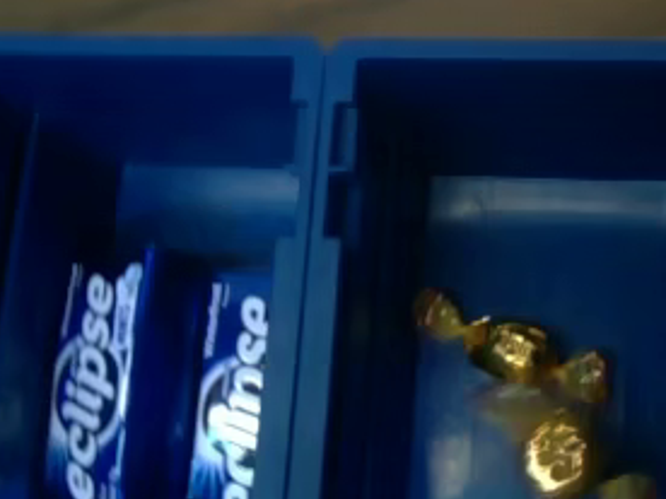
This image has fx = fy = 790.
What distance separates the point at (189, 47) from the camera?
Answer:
approximately 188 millimetres
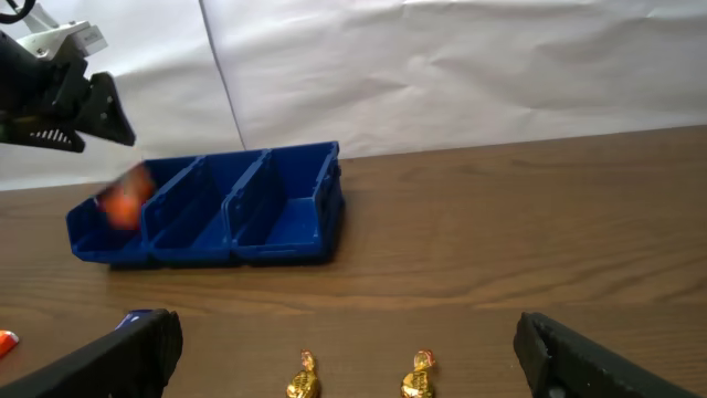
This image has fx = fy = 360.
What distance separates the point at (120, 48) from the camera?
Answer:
approximately 563 millimetres
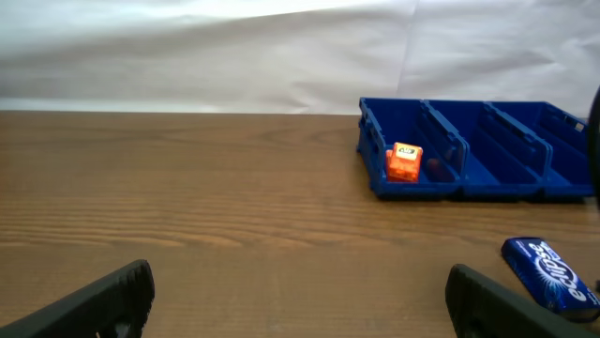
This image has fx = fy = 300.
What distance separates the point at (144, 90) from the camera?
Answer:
approximately 579 millimetres
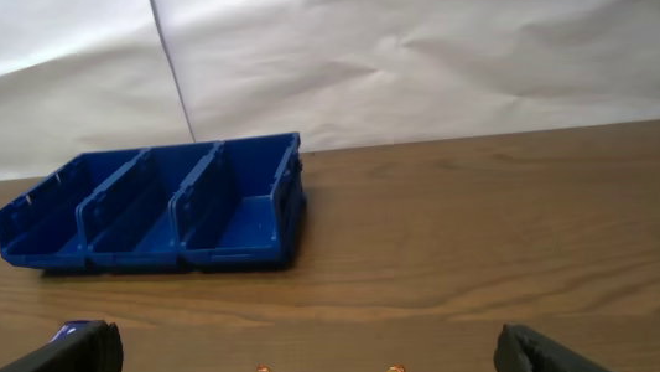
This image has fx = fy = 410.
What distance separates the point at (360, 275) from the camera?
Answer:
approximately 368 millimetres
